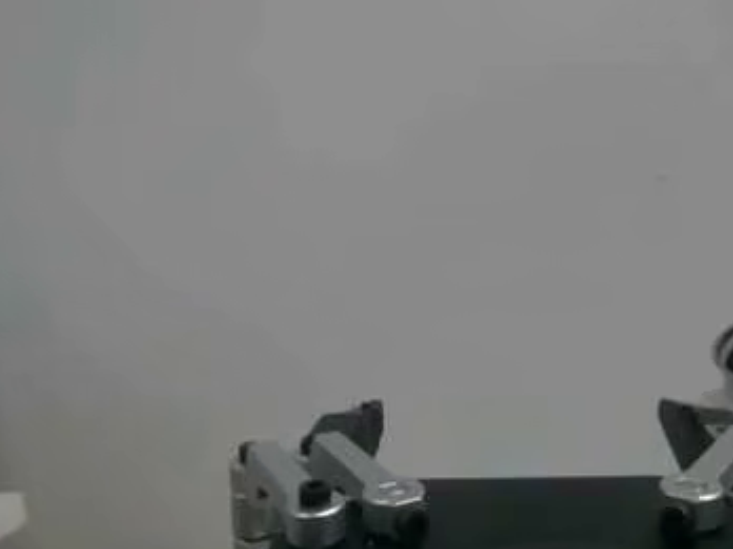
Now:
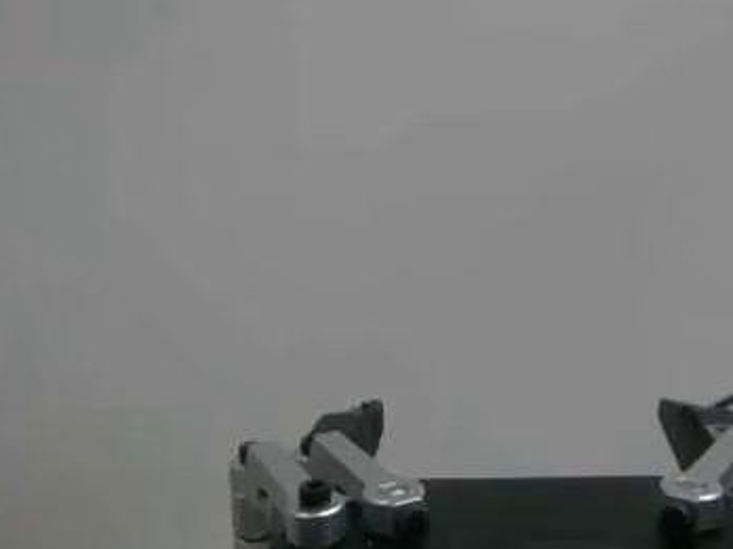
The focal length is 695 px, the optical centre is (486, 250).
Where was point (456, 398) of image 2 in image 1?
[490, 321]
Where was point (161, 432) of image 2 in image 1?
[210, 353]
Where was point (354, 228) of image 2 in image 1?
[391, 156]
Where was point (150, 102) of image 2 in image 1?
[189, 34]
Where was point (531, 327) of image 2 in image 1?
[563, 252]
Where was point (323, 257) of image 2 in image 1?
[360, 185]
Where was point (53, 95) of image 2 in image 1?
[94, 29]
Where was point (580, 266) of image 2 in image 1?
[611, 192]
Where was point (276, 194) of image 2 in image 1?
[314, 124]
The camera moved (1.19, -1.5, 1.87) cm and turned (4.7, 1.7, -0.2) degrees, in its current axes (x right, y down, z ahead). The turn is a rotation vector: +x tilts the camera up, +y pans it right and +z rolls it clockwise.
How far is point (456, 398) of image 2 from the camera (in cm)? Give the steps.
Match in image 1: (490, 321)
Lens distortion: small
With the camera's turn undone = (490, 321) rotated by (-4.7, -1.7, 0.2) degrees = (469, 379)
Shift in y = 379 - 398 = -19 px
Pixels from centre = 379 - 250 = 129 px
Depth = (focal length * move down - pixels from centre * move ahead) / shift = (695 * (-1.5) - 129 * 1.87) / (-19) = (-1042.5 - 241.23) / (-19) = -1283.73 / (-19) = 67.6 cm
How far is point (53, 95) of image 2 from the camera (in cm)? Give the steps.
Match in image 1: (94, 29)
Lens distortion: small
With the camera's turn undone = (94, 29) rotated by (-4.7, -1.7, 0.2) degrees = (76, 86)
Shift in x = 76 - 53 = 23 px
Pixels from centre = 76 - 486 = -410 px
Depth = (focal length * move right - pixels from centre * move ahead) / shift = (695 * 1.19 - (-410) * 1.87) / 23 = (827.05 - (-766.7)) / 23 = 1593.75 / 23 = 69.3 cm
